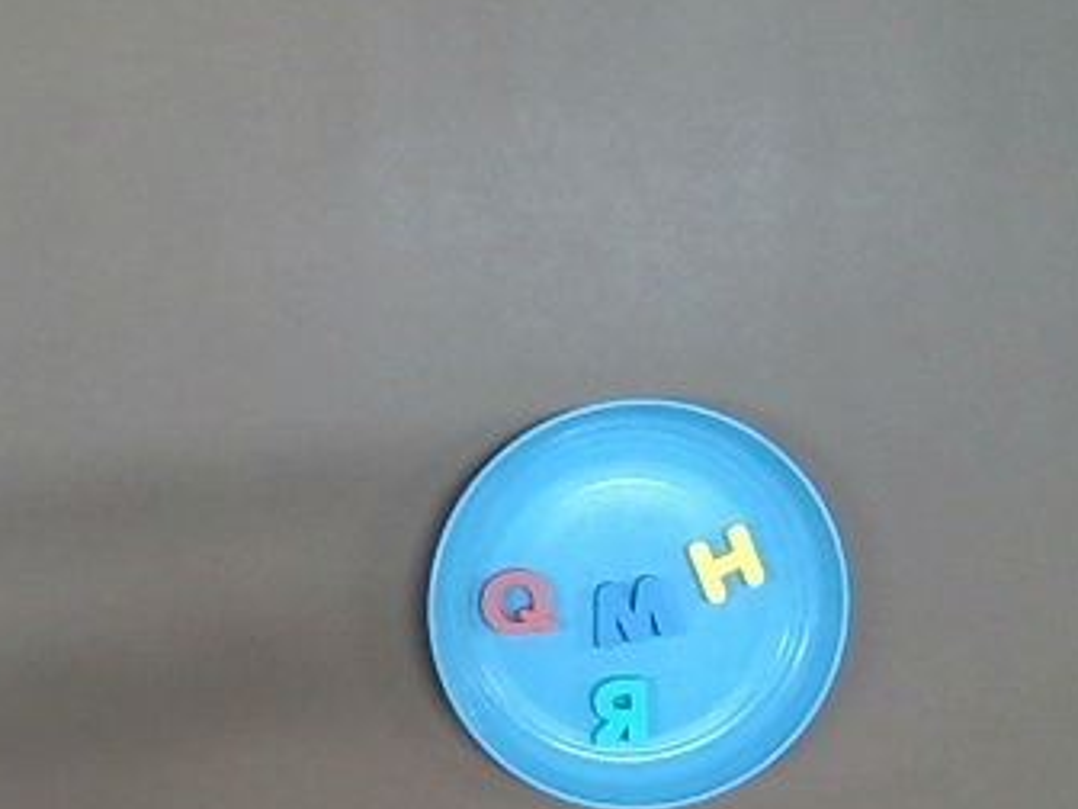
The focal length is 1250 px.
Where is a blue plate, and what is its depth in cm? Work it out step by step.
Location: (640, 585)
Endpoints: (546, 791), (731, 420)
Apparent size = √((731 − 546)² + (791 − 420)²) = 415 px
Actual size ≈ 19.6 cm
Distance from the camera = focal length × actual size / apparent size = 1250 × 19.6 / 415 = 59.0 cm
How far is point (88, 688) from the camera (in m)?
0.616
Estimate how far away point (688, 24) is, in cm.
57.2
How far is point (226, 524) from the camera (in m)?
0.605
